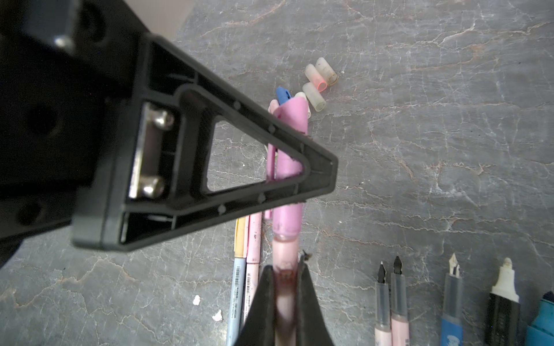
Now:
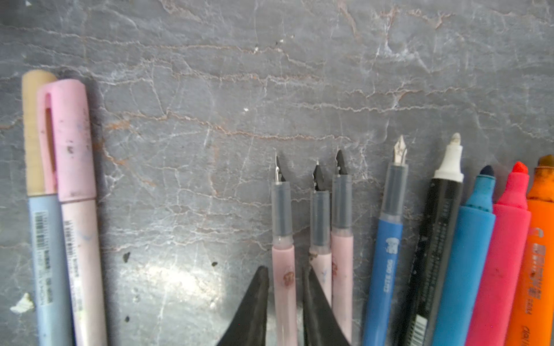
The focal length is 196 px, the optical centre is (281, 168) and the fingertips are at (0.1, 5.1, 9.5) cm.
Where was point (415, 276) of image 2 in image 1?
out of view
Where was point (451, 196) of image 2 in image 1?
[507, 312]
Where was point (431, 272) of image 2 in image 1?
out of view
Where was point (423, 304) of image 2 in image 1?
out of view
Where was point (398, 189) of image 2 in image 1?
[455, 296]
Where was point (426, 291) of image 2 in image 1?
out of view
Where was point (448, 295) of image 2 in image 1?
out of view
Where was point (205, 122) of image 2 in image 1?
[316, 227]
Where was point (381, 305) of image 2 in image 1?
out of view
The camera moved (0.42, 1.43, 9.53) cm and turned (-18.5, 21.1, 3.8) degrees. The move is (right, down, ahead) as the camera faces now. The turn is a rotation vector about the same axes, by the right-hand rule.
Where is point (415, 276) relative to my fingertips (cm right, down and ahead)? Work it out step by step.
Same point in image 1: out of view, so can't triangulate
Depth by eye ≈ 10.6 cm
Right of the camera ≈ 7.2 cm
Down from the camera ≈ 5.5 cm
Offset = (right, down, depth) − fingertips = (7.2, 5.5, 10.6) − (0.1, 5.1, 9.5) = (7.1, 0.4, 1.1) cm
Between the fingers? no
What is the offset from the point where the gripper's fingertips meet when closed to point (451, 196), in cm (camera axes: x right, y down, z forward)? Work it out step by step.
Same point in image 1: (507, 312)
Lens distortion: small
With the camera's turn undone = (507, 312) rotated by (18.5, -21.1, -3.8) degrees = (373, 201)
Disparity in x = 373 − 451 = -78 px
Pixels from centre = 373 − 281 = 92 px
Depth = (focal length × move right − pixels from centre × move ahead) / disparity = (196 × 0.42 − 92 × 9.53) / (-78) = (82.32 − 876.76) / (-78) = -794.44 / (-78) = 10.2 cm
Right of the camera = (x − centre x) × depth / focal length = (451 − 281) × 10.2 / 196 = 8.8 cm
Down from the camera = (y − centre y) × depth / focal length = (196 − 168) × 10.2 / 196 = 1.5 cm
Offset = (right, down, depth) − fingertips = (8.8, 1.5, 10.2) − (0.1, 5.1, 9.5) = (8.7, -3.6, 0.7) cm
Between the fingers? no
